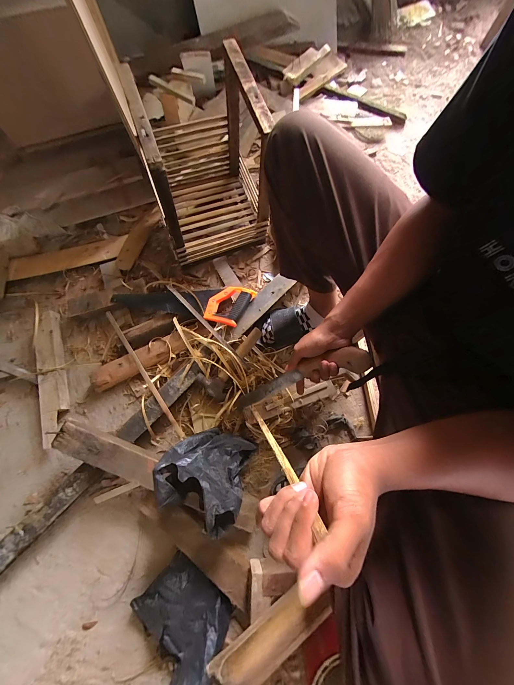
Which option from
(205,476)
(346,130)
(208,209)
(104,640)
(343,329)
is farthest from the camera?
(346,130)

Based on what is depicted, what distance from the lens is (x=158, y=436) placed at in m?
0.682

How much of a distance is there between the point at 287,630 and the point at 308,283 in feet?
2.316

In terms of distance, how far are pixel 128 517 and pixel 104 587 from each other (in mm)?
149

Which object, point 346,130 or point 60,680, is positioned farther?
point 346,130

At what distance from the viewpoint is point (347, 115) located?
1047 millimetres

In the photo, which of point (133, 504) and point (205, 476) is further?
point (133, 504)

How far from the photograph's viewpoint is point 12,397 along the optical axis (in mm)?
731

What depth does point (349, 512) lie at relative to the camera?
6.91 inches

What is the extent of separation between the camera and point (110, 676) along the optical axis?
0.553 m

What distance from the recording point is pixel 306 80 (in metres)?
1.027

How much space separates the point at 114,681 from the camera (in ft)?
1.802

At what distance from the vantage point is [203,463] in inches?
20.23

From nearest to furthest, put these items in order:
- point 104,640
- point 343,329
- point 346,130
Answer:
point 343,329
point 104,640
point 346,130

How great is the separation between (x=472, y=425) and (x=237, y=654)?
0.576m

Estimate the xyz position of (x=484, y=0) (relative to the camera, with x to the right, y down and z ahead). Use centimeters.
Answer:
(115.9, -174.4, 126.7)

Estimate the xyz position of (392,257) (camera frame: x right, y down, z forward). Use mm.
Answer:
(209, -131, 385)

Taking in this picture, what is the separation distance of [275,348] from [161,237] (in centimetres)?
57.0

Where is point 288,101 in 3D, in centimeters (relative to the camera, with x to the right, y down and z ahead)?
(13.0, -99.0, 102.3)

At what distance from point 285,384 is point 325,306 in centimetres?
26.8

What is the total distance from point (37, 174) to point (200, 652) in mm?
1465

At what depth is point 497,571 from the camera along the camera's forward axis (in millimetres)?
242

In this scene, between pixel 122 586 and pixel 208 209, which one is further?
pixel 208 209
